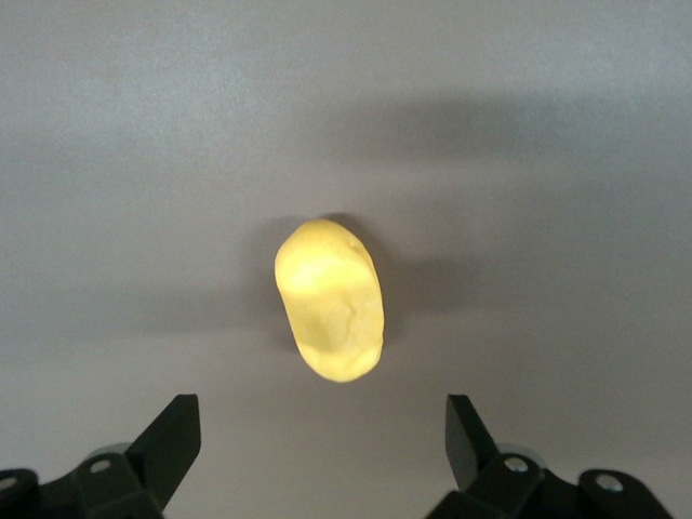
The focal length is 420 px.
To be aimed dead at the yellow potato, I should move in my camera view up.
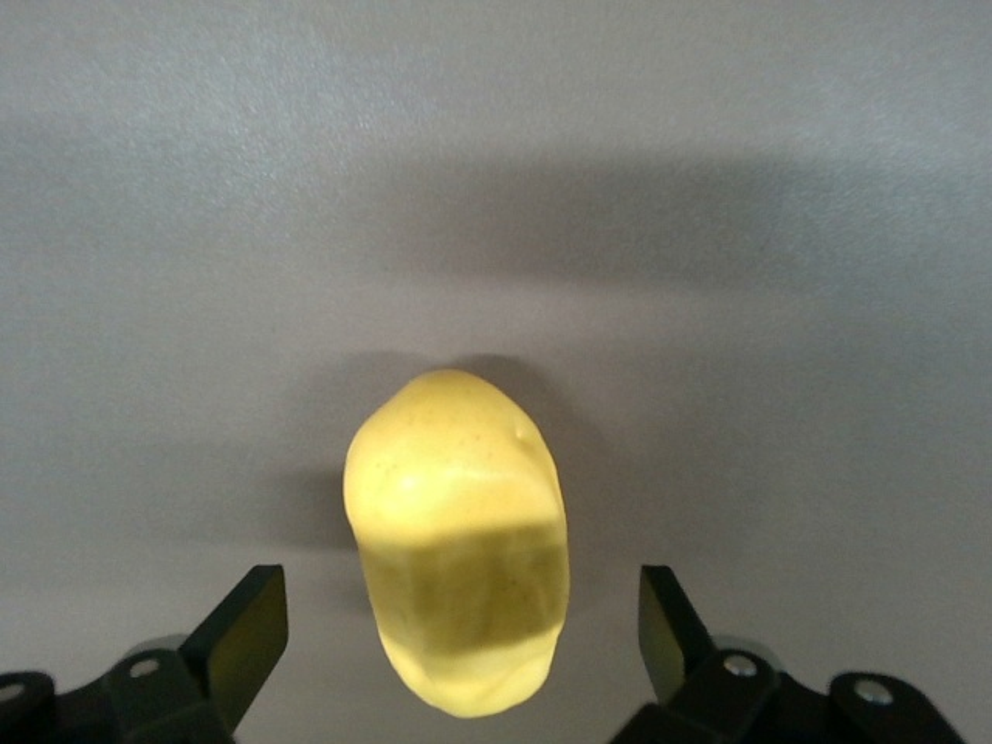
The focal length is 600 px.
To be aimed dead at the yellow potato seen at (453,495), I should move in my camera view up.
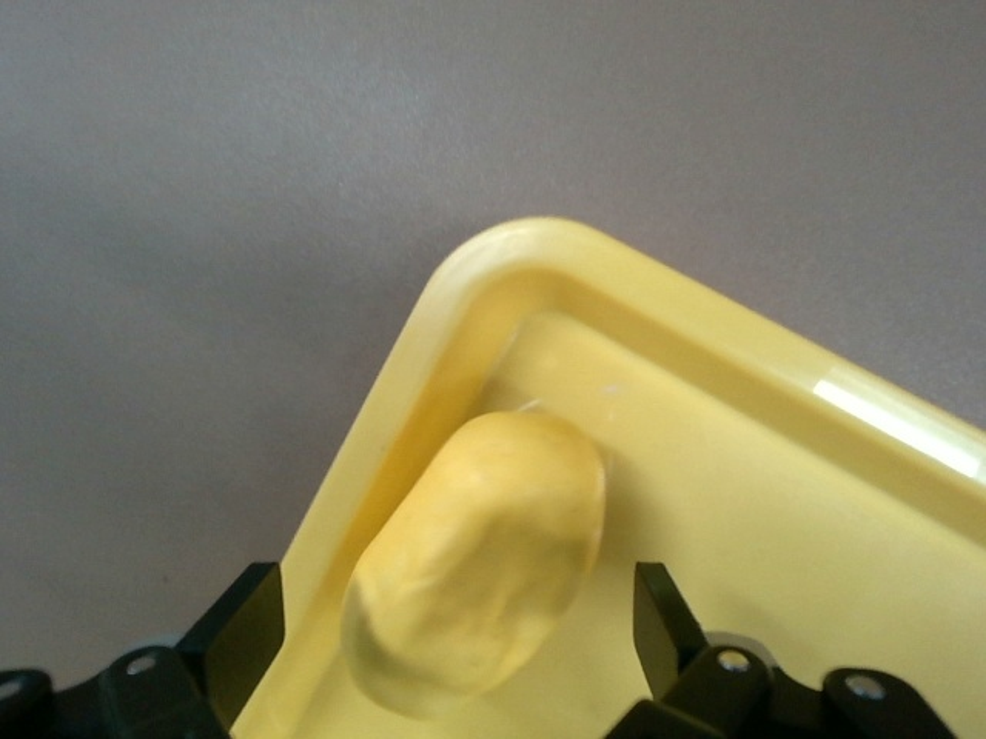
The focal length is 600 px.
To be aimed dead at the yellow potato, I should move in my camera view up.
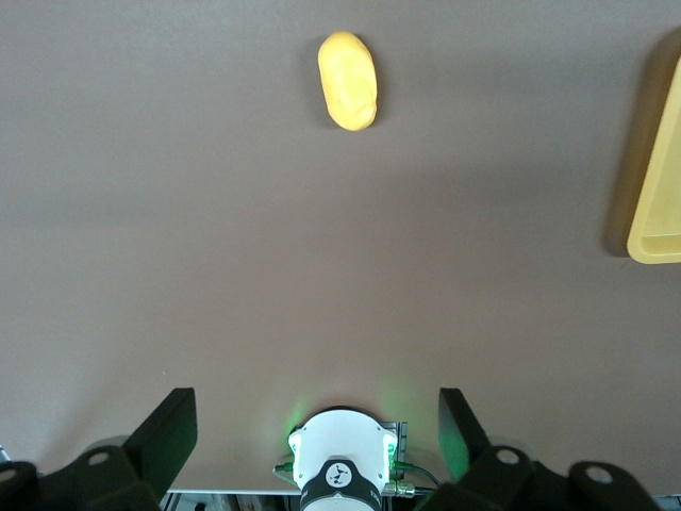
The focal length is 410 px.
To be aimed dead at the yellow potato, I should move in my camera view up.
